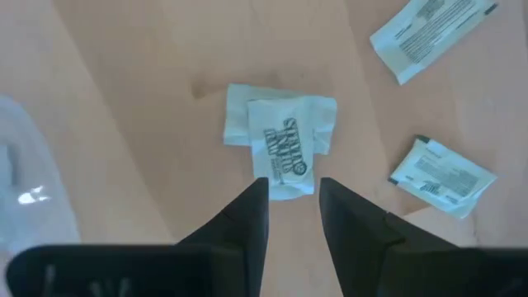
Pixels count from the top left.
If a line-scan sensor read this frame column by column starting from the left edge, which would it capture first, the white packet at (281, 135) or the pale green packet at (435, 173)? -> the white packet
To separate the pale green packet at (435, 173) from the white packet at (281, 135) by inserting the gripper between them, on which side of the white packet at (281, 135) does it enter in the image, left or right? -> right
